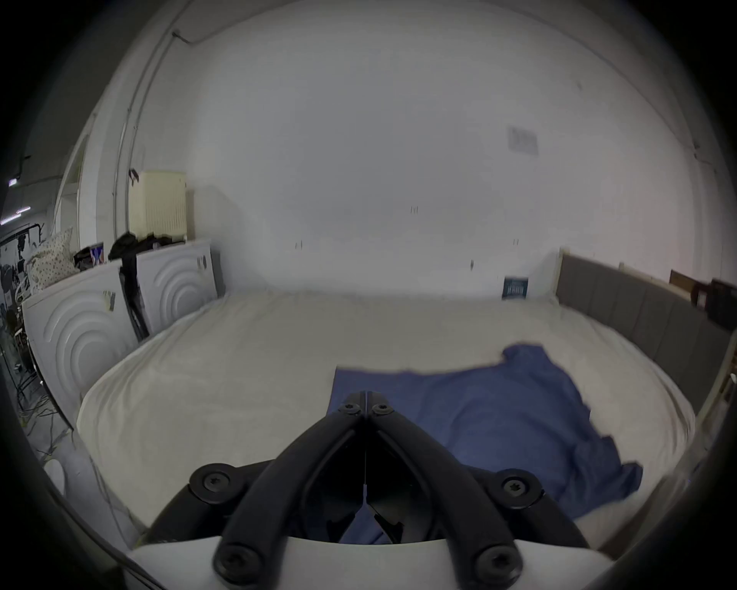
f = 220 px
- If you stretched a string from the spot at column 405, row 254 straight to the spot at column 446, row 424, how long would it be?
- distance from the spot at column 405, row 254 to the spot at column 446, row 424 is roughly 91.9 cm
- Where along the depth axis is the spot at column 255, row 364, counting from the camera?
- Relative to the camera, the spot at column 255, row 364 sits at a depth of 53.3 cm.
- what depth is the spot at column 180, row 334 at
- The estimated depth of the spot at column 180, row 334 from the camera is 62.5 cm.
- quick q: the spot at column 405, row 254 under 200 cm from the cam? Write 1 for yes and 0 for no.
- 1
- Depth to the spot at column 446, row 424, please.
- The spot at column 446, row 424 lies at roughly 36.7 cm from the camera.
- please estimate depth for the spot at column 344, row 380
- The spot at column 344, row 380 sits 49.6 cm from the camera.
